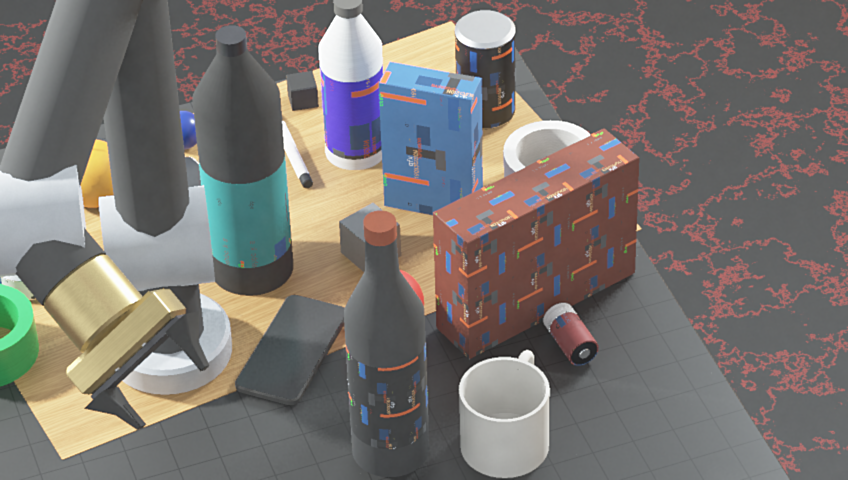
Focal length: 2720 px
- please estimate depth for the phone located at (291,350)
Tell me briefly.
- 9.1 ft, roughly.
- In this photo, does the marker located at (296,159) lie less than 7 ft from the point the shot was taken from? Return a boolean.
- False
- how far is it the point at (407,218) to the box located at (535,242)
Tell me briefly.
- The distance is about 0.8 ft.
